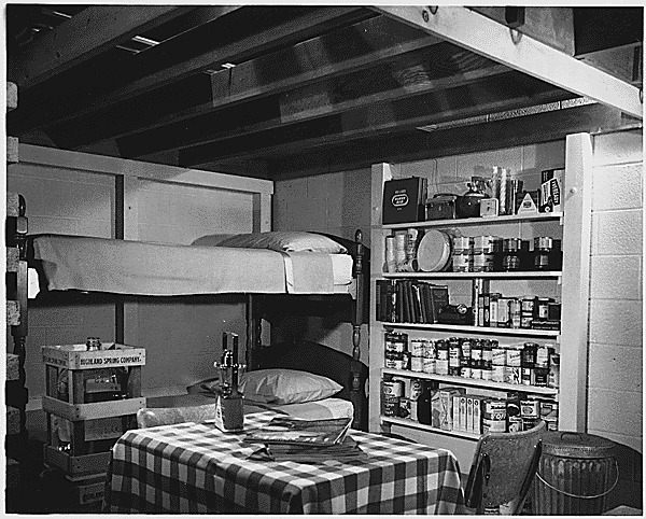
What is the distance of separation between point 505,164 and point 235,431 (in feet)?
7.16

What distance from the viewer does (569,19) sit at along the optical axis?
273cm

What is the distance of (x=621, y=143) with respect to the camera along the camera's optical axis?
3648 millimetres

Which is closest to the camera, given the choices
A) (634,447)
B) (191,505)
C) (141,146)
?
(191,505)

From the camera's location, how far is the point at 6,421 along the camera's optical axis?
8.98 feet

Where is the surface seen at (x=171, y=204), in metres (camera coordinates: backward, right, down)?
(-5.04, -0.98, -0.36)

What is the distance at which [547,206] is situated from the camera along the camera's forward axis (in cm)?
379

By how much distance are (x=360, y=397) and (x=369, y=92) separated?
2.10 metres

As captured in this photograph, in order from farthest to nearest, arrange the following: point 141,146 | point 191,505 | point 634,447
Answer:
point 141,146 > point 634,447 > point 191,505

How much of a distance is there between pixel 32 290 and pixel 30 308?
35.9 inches

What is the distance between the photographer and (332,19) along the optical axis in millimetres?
2408

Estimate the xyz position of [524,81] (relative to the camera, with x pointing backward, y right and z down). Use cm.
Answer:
(-326, 85, -75)

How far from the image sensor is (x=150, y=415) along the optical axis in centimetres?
300

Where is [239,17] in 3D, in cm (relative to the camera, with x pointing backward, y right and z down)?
(-267, -29, -83)

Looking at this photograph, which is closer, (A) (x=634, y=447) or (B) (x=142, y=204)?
(A) (x=634, y=447)

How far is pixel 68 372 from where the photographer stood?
3771mm

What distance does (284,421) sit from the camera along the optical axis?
310 cm

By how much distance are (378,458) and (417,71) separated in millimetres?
1534

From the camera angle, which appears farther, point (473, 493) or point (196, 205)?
point (196, 205)

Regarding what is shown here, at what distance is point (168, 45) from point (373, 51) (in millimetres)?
806

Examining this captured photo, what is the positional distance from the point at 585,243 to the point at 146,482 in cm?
226

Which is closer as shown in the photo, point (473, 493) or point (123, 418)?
point (473, 493)

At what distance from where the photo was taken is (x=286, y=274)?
14.5ft
